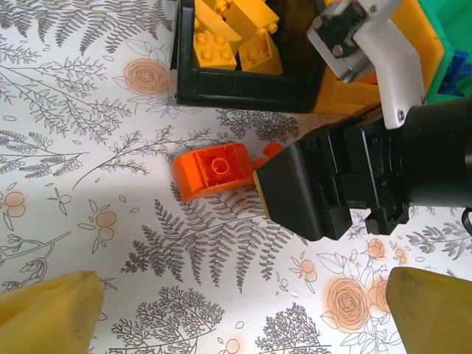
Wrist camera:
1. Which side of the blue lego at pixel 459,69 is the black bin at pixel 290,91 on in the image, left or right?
left
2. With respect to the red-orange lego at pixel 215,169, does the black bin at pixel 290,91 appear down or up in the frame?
up
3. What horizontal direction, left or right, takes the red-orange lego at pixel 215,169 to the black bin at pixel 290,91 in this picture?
right
